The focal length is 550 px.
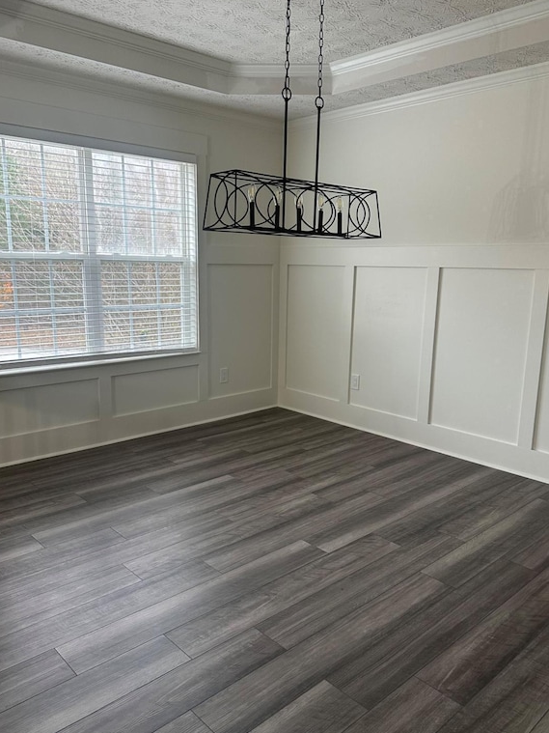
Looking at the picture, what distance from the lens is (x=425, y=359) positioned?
4.01 metres

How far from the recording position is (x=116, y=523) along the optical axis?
282 centimetres

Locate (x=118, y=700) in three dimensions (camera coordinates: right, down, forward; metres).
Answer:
(-0.48, 1.02, 1.68)

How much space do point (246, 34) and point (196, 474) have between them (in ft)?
8.75

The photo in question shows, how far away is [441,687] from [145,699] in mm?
937

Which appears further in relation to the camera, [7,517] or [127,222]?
[127,222]

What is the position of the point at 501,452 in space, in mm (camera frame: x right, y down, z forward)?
(1486, 564, 3654)

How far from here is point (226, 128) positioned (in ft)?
14.3

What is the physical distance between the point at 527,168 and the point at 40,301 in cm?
316

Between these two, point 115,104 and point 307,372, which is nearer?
point 115,104

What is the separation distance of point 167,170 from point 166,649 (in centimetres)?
330

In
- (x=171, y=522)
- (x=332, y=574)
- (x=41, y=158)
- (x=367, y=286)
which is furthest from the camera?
(x=367, y=286)

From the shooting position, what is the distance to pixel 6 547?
2562mm

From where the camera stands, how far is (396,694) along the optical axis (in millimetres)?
1737

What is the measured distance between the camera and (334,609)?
85.1 inches

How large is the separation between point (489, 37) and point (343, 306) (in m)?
2.05

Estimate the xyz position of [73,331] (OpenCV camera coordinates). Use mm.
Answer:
(-1371, -237, 3757)

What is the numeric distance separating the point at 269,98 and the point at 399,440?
2.67m

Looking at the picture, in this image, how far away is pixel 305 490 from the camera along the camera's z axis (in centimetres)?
328

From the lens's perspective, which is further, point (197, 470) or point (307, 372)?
point (307, 372)

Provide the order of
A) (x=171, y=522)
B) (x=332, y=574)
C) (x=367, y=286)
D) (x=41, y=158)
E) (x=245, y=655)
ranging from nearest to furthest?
(x=245, y=655), (x=332, y=574), (x=171, y=522), (x=41, y=158), (x=367, y=286)

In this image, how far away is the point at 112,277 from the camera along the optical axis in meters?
3.91

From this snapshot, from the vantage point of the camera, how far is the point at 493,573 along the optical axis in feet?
8.02
